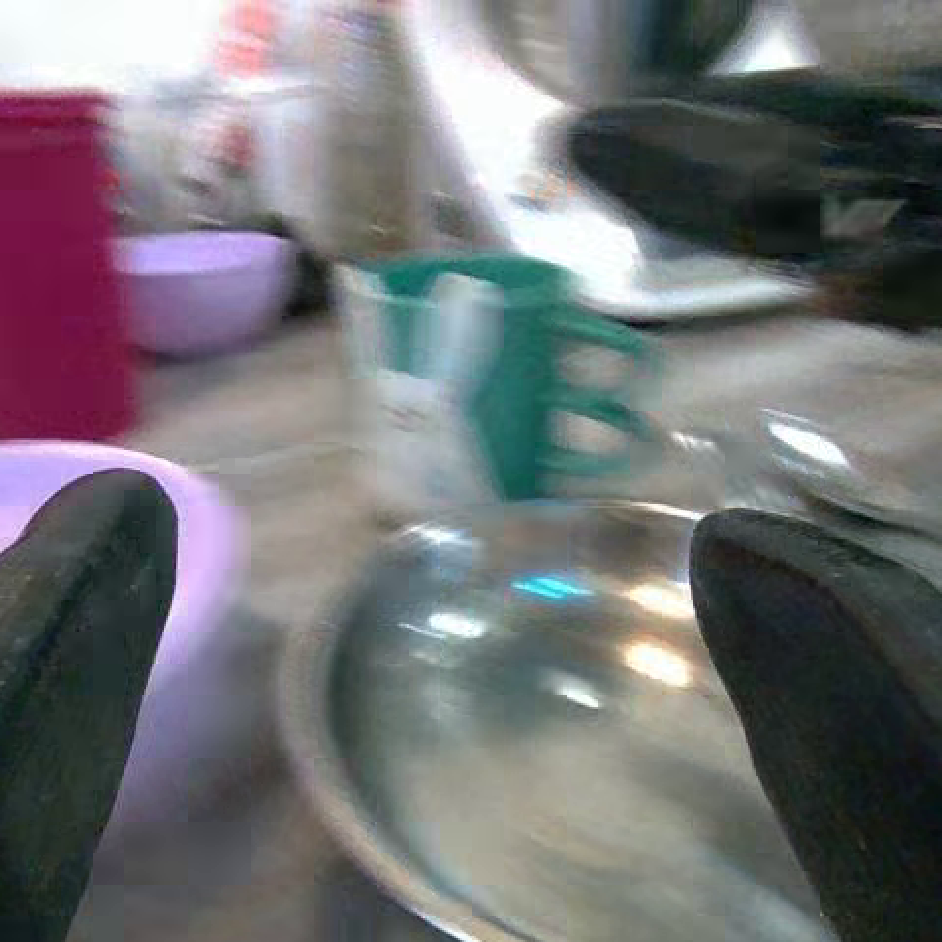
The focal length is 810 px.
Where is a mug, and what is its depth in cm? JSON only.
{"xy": [459, 340], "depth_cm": 24.5}
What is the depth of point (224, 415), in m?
0.413
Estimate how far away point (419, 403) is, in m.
0.260
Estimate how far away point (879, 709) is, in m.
0.067
